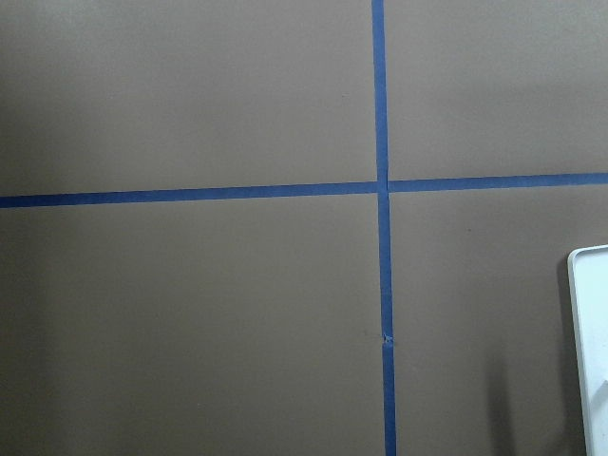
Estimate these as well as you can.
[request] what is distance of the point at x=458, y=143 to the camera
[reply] About 37.5 centimetres.
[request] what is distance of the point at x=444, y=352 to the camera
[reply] About 38.5 centimetres.
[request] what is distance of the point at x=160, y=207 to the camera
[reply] About 38.3 centimetres.
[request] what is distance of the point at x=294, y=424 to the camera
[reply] About 39.0 centimetres.
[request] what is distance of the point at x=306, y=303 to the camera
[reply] About 38.5 centimetres.
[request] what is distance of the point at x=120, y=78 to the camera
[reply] About 37.8 centimetres.
